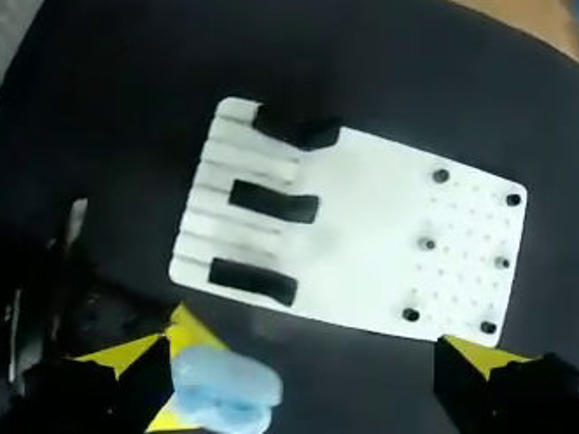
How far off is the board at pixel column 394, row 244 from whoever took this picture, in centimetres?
30.0 cm
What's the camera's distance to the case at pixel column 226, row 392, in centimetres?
13.9 cm
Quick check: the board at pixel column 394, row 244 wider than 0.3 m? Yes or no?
no
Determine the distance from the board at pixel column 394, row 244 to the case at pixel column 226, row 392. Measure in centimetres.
19.7 cm
